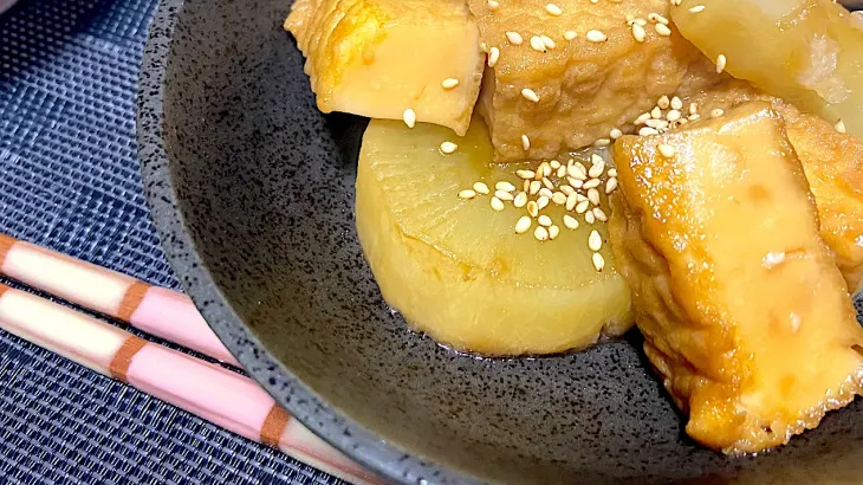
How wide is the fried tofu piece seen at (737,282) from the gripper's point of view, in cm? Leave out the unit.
3.1

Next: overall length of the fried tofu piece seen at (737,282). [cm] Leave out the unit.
5.0

